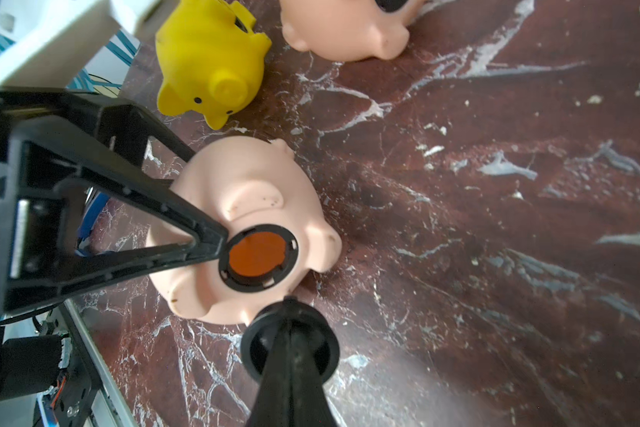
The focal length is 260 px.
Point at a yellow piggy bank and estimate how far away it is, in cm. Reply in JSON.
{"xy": [211, 51], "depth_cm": 22.4}
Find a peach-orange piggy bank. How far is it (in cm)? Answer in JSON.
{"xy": [349, 10], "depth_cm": 15.9}
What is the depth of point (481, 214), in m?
0.152
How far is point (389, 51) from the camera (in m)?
0.172
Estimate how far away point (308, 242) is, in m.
0.147
